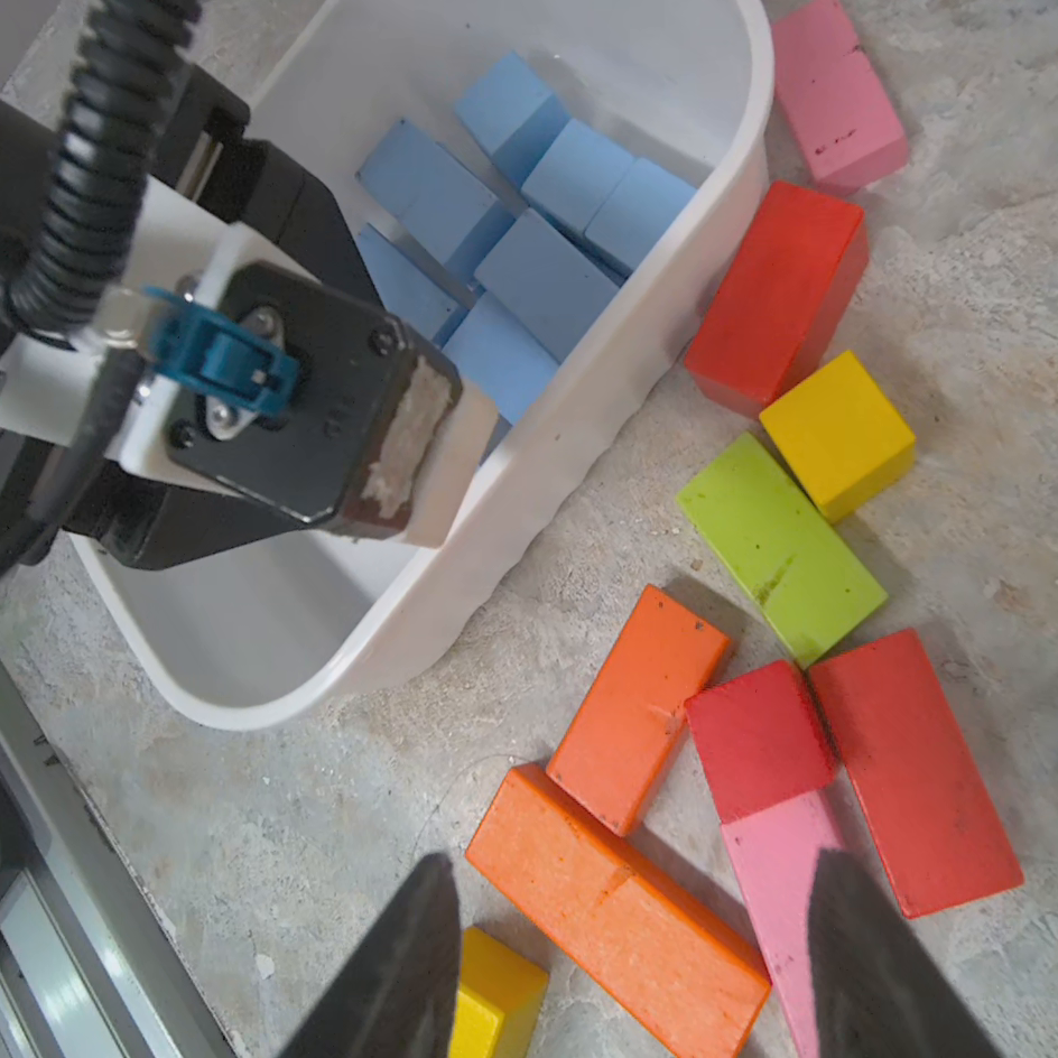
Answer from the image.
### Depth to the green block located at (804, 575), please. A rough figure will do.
around 21 cm

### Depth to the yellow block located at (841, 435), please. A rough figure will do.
around 20 cm

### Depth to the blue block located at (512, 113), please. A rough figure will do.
around 26 cm

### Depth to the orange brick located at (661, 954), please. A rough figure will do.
around 20 cm

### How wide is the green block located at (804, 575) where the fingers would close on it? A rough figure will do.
around 3 cm

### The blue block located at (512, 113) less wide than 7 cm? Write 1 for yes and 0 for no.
1

